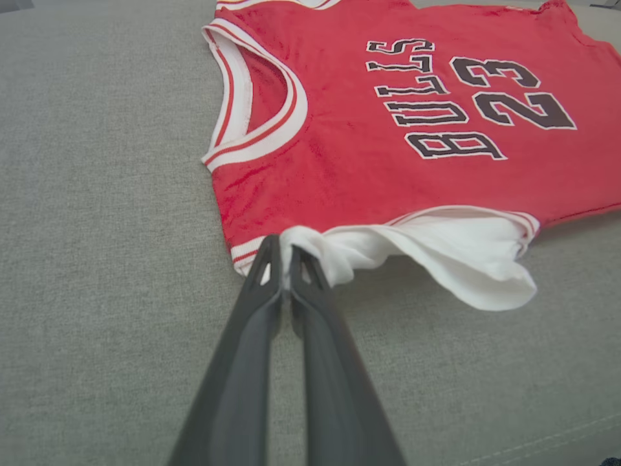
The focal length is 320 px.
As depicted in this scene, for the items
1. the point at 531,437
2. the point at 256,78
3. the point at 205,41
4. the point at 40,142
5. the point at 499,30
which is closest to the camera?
the point at 531,437

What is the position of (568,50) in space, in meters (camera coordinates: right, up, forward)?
(0.280, 0.199, 0.354)

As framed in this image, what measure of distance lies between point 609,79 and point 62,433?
52.2 cm

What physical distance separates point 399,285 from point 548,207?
127 mm

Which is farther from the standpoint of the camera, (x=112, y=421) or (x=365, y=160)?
(x=365, y=160)

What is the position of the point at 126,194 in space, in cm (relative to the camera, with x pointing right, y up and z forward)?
(-11.7, 2.5, 18.7)

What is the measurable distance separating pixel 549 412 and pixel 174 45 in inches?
15.00

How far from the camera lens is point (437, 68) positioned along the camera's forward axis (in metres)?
0.292

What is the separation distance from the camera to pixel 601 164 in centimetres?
25.8

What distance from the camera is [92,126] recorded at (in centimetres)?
20.9

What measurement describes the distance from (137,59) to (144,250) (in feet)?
0.620

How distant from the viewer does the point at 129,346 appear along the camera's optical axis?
0.505 ft

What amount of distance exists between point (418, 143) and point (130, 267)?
0.213 metres

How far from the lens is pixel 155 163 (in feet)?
0.658

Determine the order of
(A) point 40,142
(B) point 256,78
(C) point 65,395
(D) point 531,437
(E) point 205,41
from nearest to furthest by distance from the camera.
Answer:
(C) point 65,395
(D) point 531,437
(A) point 40,142
(B) point 256,78
(E) point 205,41

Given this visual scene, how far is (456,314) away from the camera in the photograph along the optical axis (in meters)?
0.190

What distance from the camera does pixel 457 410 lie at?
172mm

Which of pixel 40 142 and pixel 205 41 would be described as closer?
pixel 40 142

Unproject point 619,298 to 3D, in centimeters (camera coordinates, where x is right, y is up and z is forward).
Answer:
(19.6, -4.2, 21.5)

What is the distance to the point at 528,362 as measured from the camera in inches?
7.41

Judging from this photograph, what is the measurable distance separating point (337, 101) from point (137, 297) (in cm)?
20.2

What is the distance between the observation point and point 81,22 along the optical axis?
0.282 metres

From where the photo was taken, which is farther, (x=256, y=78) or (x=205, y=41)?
(x=205, y=41)
